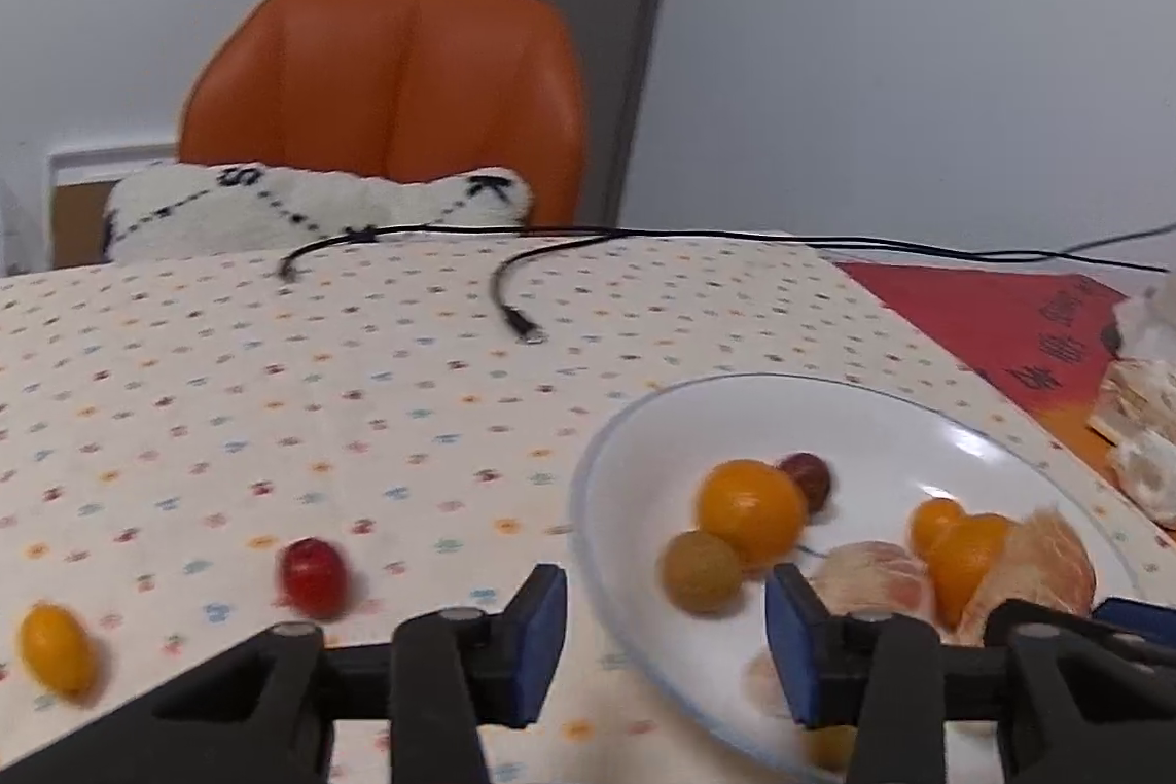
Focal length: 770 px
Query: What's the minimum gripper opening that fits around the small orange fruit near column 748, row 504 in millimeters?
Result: 39 mm
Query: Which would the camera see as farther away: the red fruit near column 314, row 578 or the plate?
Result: the plate
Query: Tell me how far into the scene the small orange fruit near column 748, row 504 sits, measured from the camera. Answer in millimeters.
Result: 253 mm
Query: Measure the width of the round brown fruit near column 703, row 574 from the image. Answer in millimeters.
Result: 27 mm
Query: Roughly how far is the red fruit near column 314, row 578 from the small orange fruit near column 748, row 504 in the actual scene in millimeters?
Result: 142 mm
